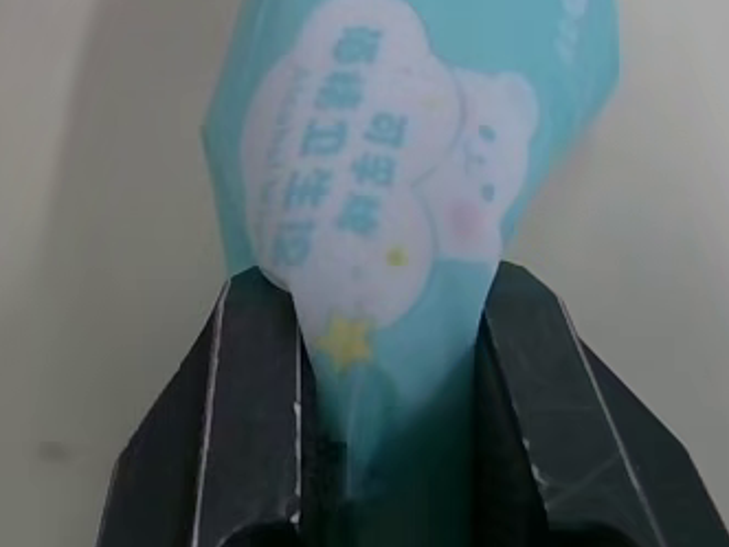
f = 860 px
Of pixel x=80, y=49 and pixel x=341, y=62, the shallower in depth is pixel x=341, y=62.
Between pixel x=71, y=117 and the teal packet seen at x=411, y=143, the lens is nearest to the teal packet seen at x=411, y=143.
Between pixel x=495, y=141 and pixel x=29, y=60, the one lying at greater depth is pixel x=29, y=60.
